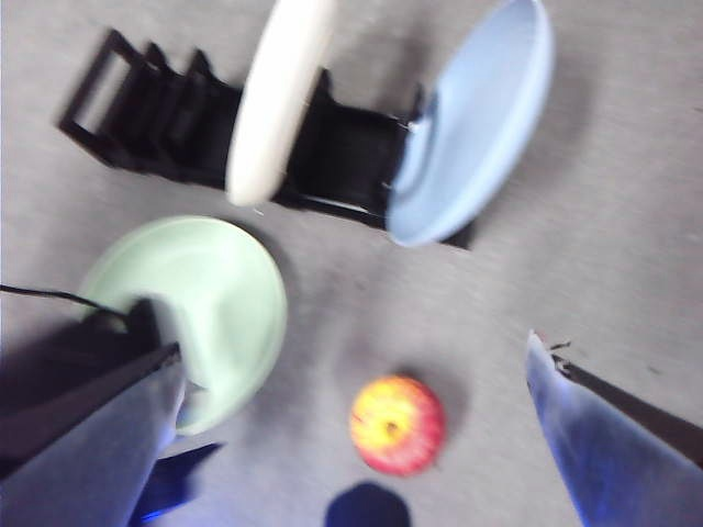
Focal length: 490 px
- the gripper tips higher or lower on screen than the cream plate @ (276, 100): lower
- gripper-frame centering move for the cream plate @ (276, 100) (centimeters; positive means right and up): -5.4, 5.4
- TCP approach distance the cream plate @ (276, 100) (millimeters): 225
